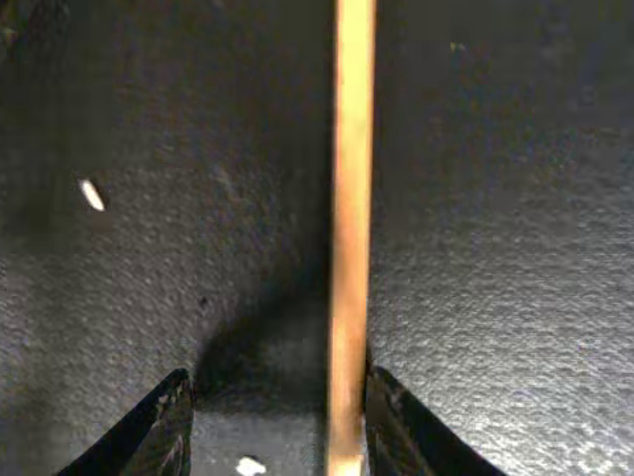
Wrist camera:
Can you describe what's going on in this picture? A thin, light tan stick runs from the top of the view to the bottom, between two dark gripper fingertips at the lower edge. Behind it is a dark, textured surface with a few small pale bits scattered on it and a soft shadow near the gripper.
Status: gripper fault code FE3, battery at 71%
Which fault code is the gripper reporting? The gripper is reporting fault code FE3.
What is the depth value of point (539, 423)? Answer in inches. 4.0 inches
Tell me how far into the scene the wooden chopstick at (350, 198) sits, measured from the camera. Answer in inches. 3.6 inches
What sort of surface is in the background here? It is a dark, finely textured surface with a few pale specks on it.
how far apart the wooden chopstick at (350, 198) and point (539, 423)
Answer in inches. 2.7 inches
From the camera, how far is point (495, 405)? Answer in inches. 4.0 inches
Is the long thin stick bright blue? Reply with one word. No
